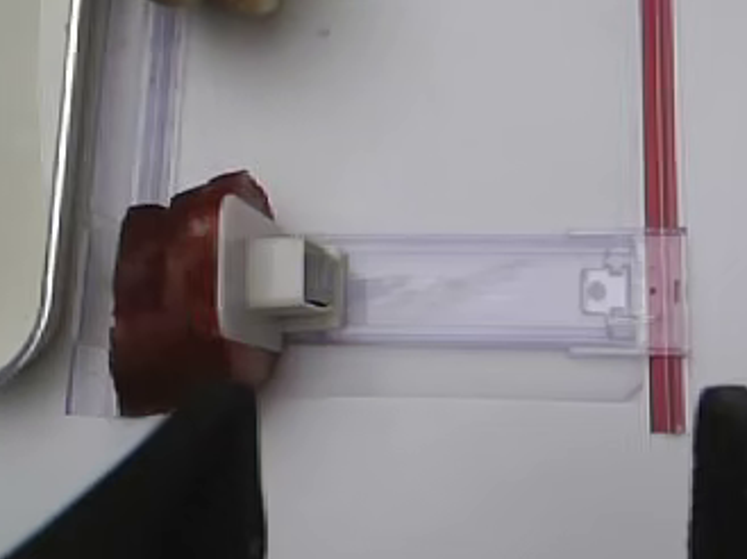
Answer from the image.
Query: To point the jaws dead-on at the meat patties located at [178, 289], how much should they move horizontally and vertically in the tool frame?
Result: Left 7.8 cm; down 6.4 cm.
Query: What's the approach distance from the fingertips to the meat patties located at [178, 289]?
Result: 16.0 cm.
